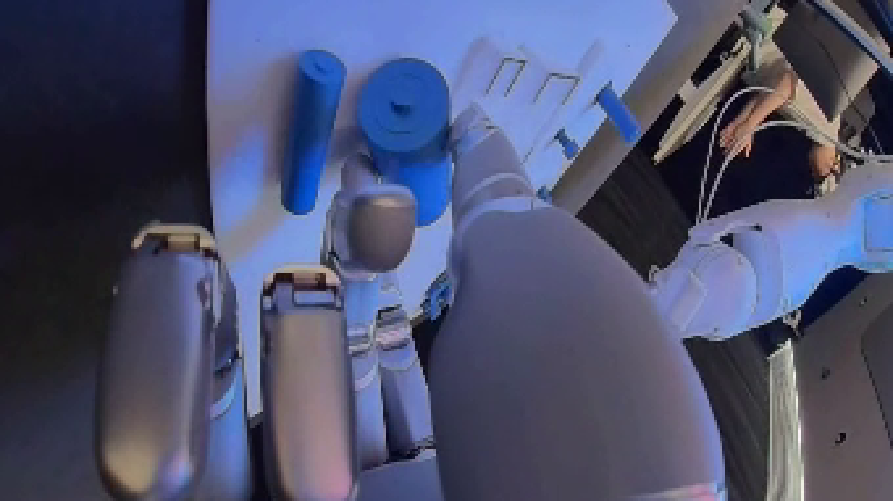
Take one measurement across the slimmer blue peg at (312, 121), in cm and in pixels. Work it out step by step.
Actual size ≈ 5.0 cm
Edge pixels: (297, 214), (325, 51)
Size in pixels = √((325 − 297)² + (214 − 51)²) = 165 px
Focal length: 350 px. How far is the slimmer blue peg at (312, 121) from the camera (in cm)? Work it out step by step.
Distance from the camera = focal length × actual size / size in pixels = 350 × 5.0 / 165 = 10.6 cm
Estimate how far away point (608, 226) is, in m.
1.61
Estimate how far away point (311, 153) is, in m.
0.11
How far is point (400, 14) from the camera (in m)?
0.11
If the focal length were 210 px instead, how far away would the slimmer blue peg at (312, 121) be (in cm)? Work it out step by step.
Distance from the camera = focal length × actual size / size in pixels = 210 × 5.0 / 165 = 6.4 cm
